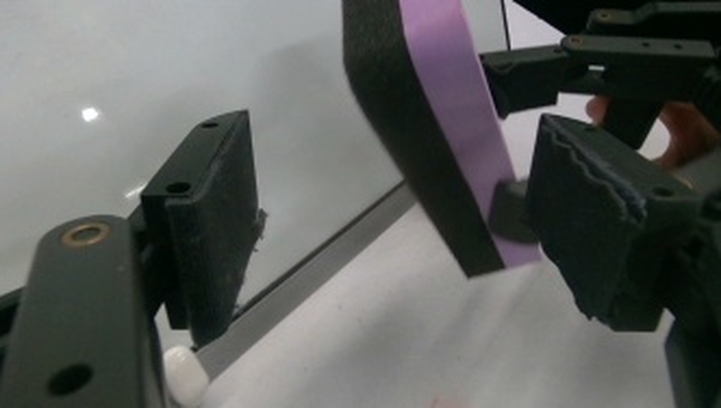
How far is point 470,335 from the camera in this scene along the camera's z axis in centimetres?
24.1

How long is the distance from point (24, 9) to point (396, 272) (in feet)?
0.620

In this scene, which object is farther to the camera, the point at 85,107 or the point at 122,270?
the point at 85,107

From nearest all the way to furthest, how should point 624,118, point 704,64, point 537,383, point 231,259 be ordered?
1. point 231,259
2. point 704,64
3. point 624,118
4. point 537,383

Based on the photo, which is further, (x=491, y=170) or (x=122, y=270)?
(x=491, y=170)

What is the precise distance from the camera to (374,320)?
0.232 metres

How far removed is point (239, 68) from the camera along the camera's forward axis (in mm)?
175

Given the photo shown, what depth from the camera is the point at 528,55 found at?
0.172 meters

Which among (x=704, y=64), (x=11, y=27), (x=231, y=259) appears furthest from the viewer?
(x=704, y=64)

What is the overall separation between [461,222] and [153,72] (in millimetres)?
111

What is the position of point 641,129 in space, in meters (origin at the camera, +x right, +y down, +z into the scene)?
(0.113, -0.030, 0.186)

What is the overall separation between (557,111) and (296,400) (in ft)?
1.035

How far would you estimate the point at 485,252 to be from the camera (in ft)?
0.510

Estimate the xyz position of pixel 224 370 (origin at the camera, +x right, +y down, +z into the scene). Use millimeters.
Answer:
(-57, 69, 199)

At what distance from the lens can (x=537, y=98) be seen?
7.09 inches

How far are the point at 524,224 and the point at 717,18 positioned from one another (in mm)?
120

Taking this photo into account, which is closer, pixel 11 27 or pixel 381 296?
pixel 11 27

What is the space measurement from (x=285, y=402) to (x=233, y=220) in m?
0.127

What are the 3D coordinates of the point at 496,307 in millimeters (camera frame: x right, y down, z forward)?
(73, 56, 256)

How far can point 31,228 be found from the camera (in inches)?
5.25

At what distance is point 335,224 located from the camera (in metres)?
0.221

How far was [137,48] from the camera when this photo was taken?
5.83 inches

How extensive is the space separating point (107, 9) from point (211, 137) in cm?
7.5
